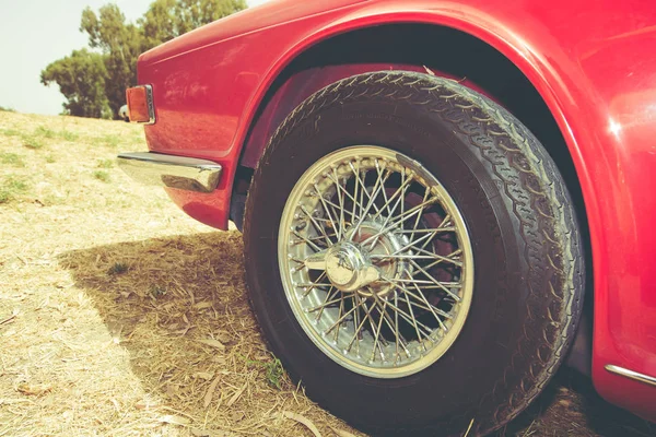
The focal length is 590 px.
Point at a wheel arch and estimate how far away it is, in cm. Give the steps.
Position in the image: (421, 23)
Opposite edges: (267, 75), (569, 98)
Apparent size = sqrt((569 - 267)**2 + (98 - 75)**2) = 303 px
True size ~ 51.7 cm
Distance = focal length * true size / apparent size = 590 * 51.7 / 303 = 100.7 cm
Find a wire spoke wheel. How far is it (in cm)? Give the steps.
Position in the image: (376, 261)
Opposite edges: (341, 150), (409, 373)
Apparent size = sqrt((409 - 341)**2 + (373 - 150)**2) = 233 px
True size ~ 40.5 cm
Distance = focal length * true size / apparent size = 590 * 40.5 / 233 = 102.6 cm
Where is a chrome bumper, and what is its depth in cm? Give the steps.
Position in the image: (172, 170)
Opposite edges: (118, 163), (219, 178)
Apparent size = sqrt((219 - 118)**2 + (178 - 163)**2) = 102 px
True size ~ 22.7 cm
Distance = focal length * true size / apparent size = 590 * 22.7 / 102 = 131.3 cm
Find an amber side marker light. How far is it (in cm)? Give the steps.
Position in the image: (141, 104)
Opposite edges: (137, 86), (144, 122)
Apparent size = sqrt((144 - 137)**2 + (122 - 86)**2) = 37 px
True size ~ 9.0 cm
Distance = focal length * true size / apparent size = 590 * 9.0 / 37 = 143.5 cm
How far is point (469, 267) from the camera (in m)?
0.878
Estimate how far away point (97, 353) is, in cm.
124.5
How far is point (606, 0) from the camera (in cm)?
78.3
